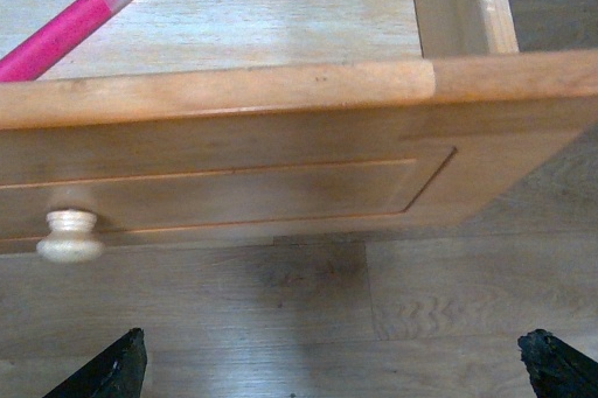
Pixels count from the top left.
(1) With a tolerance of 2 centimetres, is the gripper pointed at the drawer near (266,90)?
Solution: no
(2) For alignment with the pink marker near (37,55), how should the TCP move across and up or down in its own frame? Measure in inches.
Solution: 5.4 to the left / 1.3 up
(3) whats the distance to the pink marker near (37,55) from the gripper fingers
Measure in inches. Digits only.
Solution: 8.9
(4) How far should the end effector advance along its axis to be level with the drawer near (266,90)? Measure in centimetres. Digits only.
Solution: 5.0
